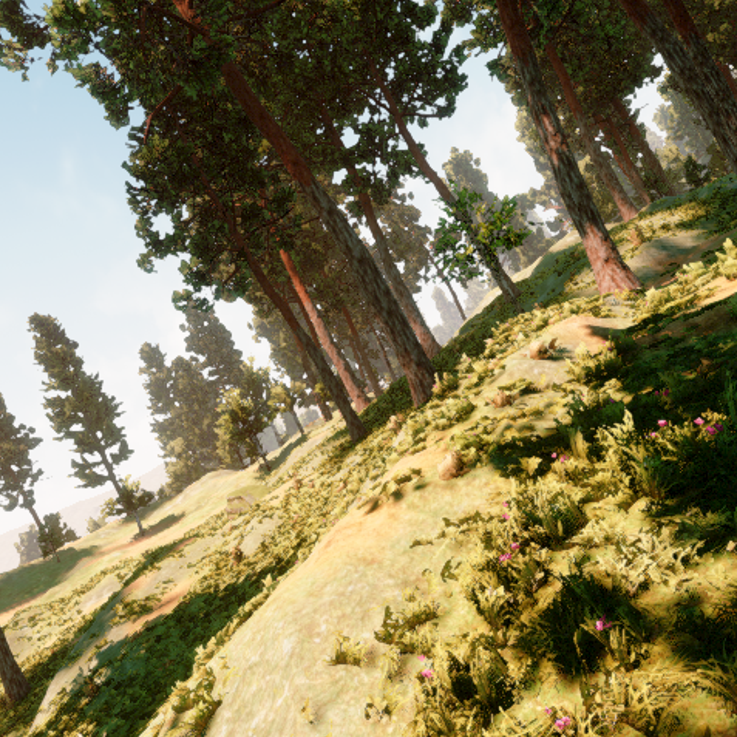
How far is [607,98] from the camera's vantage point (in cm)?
4833

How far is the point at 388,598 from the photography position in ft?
12.4

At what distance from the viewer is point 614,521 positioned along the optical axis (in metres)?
3.51

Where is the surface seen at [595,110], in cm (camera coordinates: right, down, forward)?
(2138, -2429, 4618)

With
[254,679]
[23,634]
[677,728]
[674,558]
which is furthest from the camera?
[23,634]

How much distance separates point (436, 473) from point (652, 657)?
328cm

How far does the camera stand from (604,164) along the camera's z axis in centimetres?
3732

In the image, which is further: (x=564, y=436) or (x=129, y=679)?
(x=129, y=679)

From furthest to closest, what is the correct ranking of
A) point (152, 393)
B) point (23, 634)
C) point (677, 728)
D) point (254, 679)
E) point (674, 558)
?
point (152, 393), point (23, 634), point (254, 679), point (674, 558), point (677, 728)

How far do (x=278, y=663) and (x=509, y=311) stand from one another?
84.9ft

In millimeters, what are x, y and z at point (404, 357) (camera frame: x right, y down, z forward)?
(1475, -450, 20452)

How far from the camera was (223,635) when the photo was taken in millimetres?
5006

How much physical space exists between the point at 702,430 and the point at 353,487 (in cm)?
1025

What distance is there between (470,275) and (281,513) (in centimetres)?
1168

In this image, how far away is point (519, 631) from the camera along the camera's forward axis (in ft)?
9.85

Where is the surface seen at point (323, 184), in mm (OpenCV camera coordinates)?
(-5565, -22889, 61488)

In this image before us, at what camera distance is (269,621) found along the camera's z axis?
409 centimetres

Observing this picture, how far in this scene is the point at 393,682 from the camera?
314 cm

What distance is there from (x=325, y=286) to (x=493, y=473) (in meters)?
47.4

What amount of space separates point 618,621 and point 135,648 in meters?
16.4

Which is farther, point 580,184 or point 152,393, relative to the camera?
point 152,393

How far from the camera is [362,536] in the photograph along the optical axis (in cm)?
491
